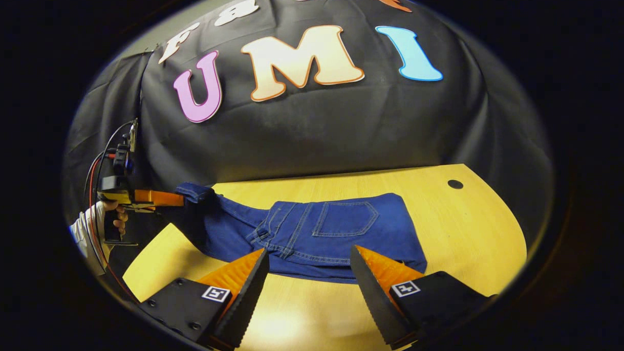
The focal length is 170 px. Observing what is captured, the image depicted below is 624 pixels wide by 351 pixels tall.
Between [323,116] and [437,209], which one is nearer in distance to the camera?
[437,209]

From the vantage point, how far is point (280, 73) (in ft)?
1.394

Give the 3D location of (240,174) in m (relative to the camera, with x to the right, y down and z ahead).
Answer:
(-0.306, -0.008, 0.658)

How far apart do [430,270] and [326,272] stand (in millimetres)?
195

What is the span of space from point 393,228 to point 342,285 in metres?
0.147

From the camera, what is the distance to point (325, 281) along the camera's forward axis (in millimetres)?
234

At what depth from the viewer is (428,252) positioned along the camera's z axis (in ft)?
0.716

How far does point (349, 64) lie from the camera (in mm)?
381

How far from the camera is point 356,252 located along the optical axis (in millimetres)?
131

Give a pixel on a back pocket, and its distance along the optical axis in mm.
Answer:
[344, 218], 327 mm

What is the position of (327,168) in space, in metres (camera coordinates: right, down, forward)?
(0.057, -0.028, 0.589)

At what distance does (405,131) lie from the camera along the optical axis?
461 mm

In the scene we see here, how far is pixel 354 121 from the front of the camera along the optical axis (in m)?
0.477

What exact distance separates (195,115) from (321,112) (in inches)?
20.39

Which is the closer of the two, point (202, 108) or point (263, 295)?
point (263, 295)

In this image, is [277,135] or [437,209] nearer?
[437,209]

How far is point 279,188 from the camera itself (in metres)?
0.572

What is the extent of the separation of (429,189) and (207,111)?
828 mm
